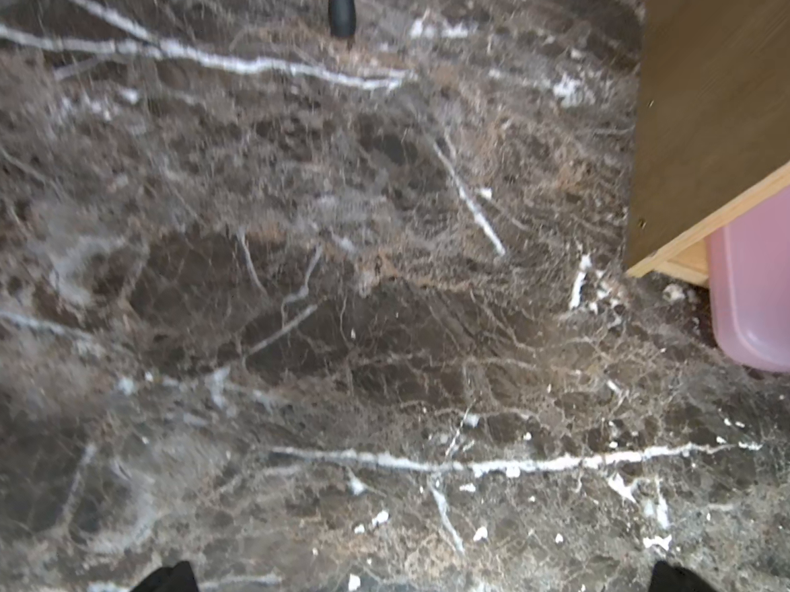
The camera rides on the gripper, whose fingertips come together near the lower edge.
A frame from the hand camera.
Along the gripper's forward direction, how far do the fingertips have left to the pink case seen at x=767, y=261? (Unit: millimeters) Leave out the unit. 202
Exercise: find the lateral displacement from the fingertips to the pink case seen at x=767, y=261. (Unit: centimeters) right by 20.5
